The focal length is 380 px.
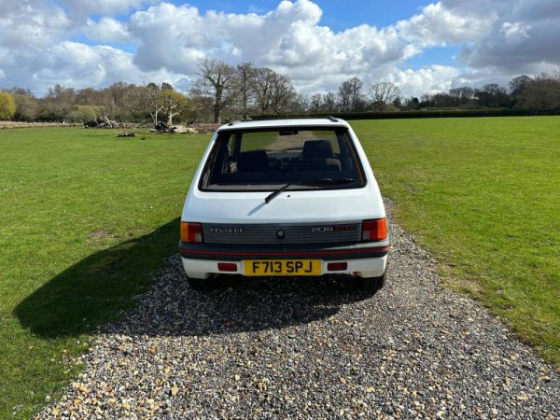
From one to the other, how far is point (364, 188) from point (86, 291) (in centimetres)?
343

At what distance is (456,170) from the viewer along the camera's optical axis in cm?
1279

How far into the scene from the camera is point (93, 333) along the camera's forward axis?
3627 mm

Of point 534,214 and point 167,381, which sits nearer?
point 167,381

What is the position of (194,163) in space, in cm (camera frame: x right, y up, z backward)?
(-362, 196, -1623)

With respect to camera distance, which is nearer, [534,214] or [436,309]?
[436,309]

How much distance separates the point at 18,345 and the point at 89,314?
2.21 feet

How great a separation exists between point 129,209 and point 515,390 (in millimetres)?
7851

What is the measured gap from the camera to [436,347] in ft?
10.6

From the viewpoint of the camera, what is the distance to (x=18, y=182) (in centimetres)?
1244

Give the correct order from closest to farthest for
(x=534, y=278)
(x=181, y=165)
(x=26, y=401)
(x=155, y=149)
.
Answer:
(x=26, y=401)
(x=534, y=278)
(x=181, y=165)
(x=155, y=149)

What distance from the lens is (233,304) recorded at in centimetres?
407

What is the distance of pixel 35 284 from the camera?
4797 mm

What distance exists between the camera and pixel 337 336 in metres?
3.44

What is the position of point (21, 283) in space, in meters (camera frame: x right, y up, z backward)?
(-3.27, -0.92, -4.84)

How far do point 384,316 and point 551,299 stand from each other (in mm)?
1871

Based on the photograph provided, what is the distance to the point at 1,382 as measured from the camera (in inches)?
117

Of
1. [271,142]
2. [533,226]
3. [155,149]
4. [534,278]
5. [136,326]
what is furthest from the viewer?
[155,149]

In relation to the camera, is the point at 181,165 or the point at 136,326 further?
the point at 181,165

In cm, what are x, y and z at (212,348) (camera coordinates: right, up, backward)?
(-59, -121, -334)

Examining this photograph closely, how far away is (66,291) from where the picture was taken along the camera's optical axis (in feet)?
14.9

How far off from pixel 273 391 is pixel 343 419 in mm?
548

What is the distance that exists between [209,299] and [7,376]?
185 centimetres
